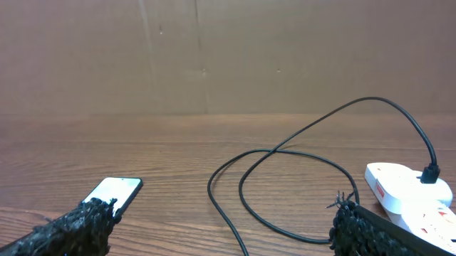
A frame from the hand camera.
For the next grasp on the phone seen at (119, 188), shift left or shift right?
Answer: Left, that's it.
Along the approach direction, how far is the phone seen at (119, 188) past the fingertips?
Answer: Approx. 23.3cm.
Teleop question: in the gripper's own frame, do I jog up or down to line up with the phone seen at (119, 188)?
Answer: Go down.
